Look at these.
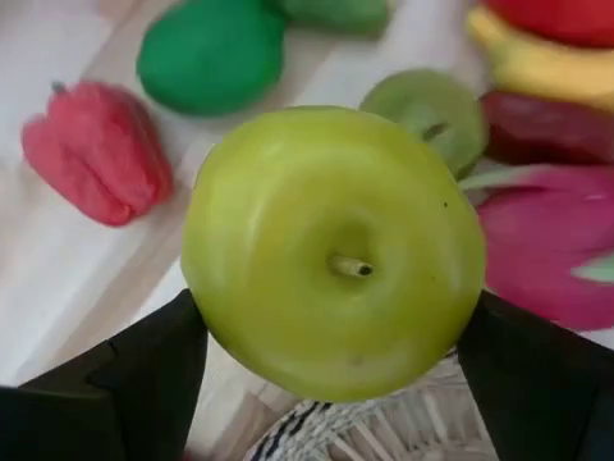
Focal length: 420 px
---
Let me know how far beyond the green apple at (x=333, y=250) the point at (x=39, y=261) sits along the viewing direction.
194 millimeters
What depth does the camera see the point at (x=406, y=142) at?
90 millimeters
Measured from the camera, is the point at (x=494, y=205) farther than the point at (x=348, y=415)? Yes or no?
no
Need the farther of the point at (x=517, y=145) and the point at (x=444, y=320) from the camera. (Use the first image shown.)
the point at (x=517, y=145)
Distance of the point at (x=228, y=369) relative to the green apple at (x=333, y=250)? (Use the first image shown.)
217 millimeters
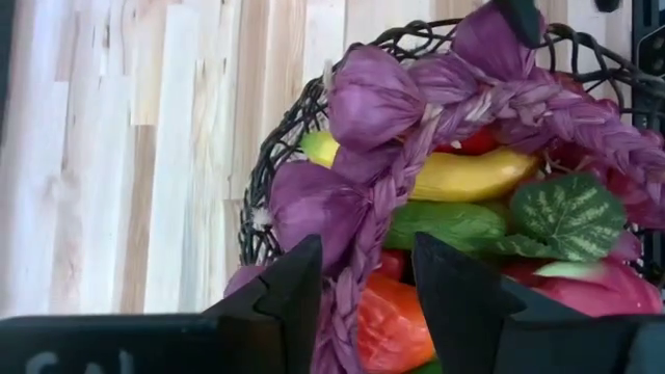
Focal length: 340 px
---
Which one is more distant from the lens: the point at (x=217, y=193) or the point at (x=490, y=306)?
the point at (x=217, y=193)
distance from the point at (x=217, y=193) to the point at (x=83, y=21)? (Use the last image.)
295 millimeters
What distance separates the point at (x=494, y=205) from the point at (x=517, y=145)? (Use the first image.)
60 millimeters
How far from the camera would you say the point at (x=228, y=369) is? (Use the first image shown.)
275 millimeters
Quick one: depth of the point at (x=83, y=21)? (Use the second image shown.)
428 millimeters
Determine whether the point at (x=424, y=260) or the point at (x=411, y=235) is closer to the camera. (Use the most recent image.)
the point at (x=424, y=260)
